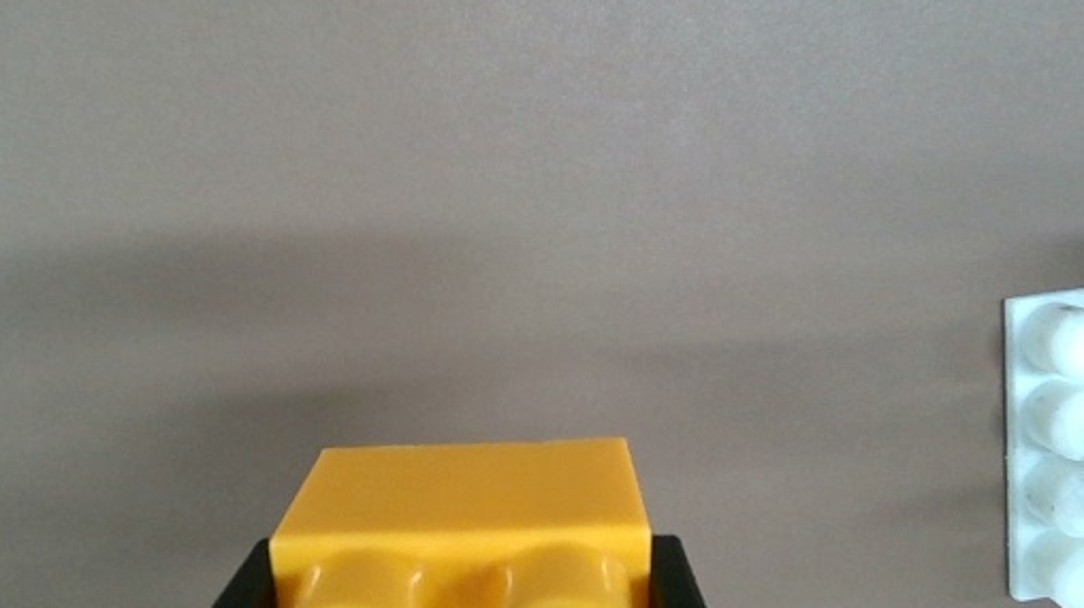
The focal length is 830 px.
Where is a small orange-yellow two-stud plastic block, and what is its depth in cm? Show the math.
Position in the image: (447, 570)
Edges: (280, 604), (645, 597)
Apparent size = √((645 − 280)² + (604 − 597)²) = 365 px
True size ≈ 6.0 cm
Depth = focal length × true size / apparent size = 830 × 6.0 / 365 = 13.6 cm
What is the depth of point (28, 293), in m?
0.278
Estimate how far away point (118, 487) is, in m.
0.292
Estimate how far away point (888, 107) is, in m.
0.297
